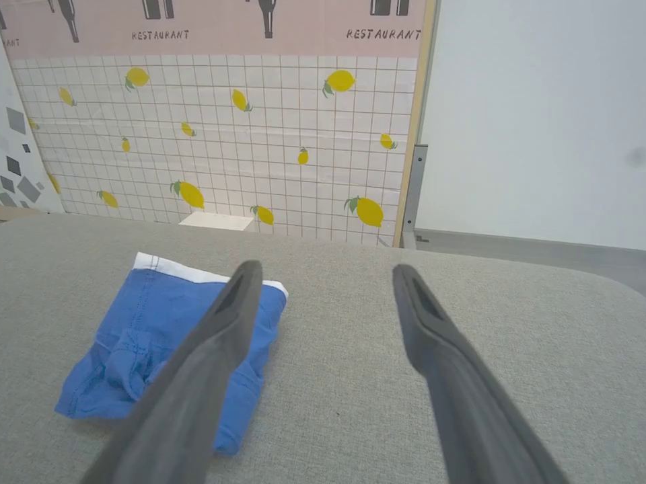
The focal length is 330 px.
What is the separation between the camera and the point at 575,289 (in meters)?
0.426

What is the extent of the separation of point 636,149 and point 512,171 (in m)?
0.334

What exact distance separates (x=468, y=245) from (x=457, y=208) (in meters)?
0.150

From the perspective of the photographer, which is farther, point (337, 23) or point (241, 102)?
point (241, 102)

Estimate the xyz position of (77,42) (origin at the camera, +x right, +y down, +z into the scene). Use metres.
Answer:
(-0.716, -0.585, 0.914)

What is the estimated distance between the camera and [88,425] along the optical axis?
0.810 ft

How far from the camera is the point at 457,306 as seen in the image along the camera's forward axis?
374 millimetres

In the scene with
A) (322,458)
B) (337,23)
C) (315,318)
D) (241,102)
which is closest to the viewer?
(322,458)

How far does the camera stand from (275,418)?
9.99 inches

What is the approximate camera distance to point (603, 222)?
1.062m

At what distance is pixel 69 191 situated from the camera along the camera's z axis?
46.95 inches

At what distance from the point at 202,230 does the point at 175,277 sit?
248 millimetres

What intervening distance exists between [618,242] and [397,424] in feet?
4.088

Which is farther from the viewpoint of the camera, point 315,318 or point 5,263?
point 5,263

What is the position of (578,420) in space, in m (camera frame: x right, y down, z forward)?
(0.200, 0.140, 0.256)

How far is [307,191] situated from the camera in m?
1.009

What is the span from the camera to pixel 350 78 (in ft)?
2.740

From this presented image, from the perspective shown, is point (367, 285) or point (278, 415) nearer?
point (278, 415)

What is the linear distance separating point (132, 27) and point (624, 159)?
4.774 ft

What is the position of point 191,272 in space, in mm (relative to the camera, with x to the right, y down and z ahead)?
(-124, 29, 309)

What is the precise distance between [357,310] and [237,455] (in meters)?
0.180

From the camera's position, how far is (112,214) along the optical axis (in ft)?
3.958

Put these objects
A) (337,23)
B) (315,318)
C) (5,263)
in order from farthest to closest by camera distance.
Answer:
(337,23), (5,263), (315,318)
